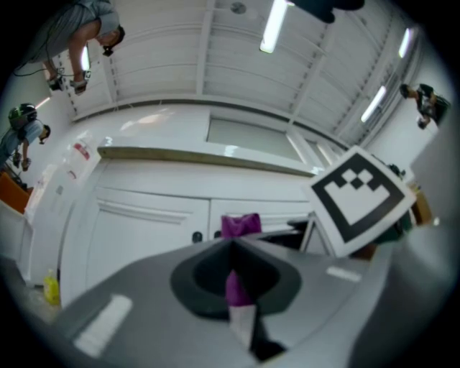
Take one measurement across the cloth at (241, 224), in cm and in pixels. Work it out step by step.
Actual size ≈ 6.2 cm
Endpoints: (221, 227), (261, 223)
Apparent size = sqrt((261 - 221)^2 + (227 - 223)^2) = 40 px
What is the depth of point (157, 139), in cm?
22.8
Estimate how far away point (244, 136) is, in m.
1.641
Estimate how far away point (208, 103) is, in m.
1.722
